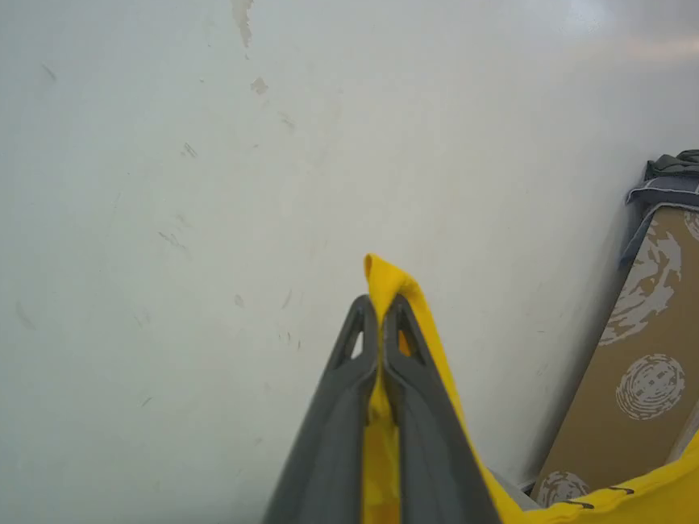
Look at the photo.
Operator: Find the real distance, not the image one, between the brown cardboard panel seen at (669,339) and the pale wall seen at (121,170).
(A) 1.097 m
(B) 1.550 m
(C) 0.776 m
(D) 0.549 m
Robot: A
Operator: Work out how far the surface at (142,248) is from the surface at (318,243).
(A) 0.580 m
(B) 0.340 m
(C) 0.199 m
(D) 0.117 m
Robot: C
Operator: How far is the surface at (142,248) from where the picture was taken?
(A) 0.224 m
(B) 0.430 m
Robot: B
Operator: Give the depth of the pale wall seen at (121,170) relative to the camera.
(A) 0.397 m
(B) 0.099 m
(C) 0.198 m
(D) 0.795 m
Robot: A
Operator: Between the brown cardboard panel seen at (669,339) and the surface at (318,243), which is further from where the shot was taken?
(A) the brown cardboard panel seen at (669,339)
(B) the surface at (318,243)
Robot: A
